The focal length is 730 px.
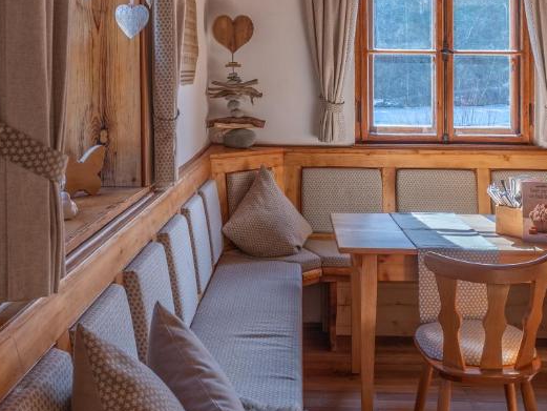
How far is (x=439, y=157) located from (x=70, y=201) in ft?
9.75

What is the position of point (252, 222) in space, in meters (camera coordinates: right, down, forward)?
(-0.12, 0.09, 4.16)

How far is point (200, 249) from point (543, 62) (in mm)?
2680

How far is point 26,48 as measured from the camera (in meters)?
1.43

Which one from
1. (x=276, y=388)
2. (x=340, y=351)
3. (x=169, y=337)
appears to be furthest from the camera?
(x=340, y=351)

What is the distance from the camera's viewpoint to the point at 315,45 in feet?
15.6

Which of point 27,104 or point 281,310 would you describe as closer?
point 27,104

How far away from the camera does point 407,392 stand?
3.60 m

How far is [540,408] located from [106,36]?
2.54 m

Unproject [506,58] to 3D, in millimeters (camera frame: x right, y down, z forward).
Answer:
(1567, -989, 4876)

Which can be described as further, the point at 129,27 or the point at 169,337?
the point at 129,27

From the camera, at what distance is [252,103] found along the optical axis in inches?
193

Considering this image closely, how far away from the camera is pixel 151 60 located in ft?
10.1

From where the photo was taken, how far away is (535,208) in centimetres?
319

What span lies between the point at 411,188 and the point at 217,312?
6.53ft

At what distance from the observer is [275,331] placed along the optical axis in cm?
296

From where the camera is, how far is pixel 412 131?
16.2 feet

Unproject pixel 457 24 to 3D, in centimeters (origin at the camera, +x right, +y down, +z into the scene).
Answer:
(123, -121, 483)

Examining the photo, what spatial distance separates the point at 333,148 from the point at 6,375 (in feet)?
11.7

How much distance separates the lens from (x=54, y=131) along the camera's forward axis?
1.53 metres

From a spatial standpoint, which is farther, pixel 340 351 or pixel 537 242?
pixel 340 351

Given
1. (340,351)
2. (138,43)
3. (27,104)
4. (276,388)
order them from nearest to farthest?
(27,104), (276,388), (138,43), (340,351)

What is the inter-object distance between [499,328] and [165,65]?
1.67 metres
